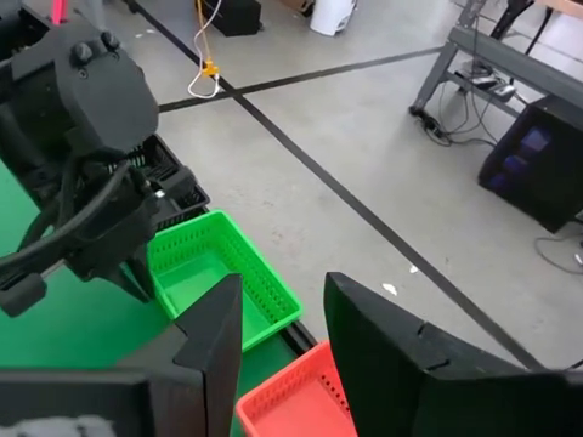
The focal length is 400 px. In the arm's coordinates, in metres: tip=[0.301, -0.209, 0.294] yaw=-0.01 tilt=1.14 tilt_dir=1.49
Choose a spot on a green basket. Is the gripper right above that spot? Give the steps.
Green basket: at (201, 250)
Spot straight below the gripper: below the image
Offset right in the image ≈ -0.022 m
Offset up in the image ≈ 0.239 m
Image right, in the arm's axes = (cos(yaw), sin(yaw)) = (cos(-0.01), sin(-0.01)) = (1.000, -0.010)
Image up, in the arm's axes = (-sin(yaw), cos(yaw)) = (0.010, 1.000)
Move = offset right × image right + offset up × image up = -0.022 × (1.000, -0.010) + 0.239 × (0.010, 1.000) = (-0.020, 0.239) m
New position = tip + move = (0.301, -0.209) + (-0.020, 0.239) = (0.281, 0.030) m
Length of the move = √((-0.020)² + 0.239²) = 0.240 m
Lined up (within 0.02 m)? 0.240 ≥ 0.02, so no
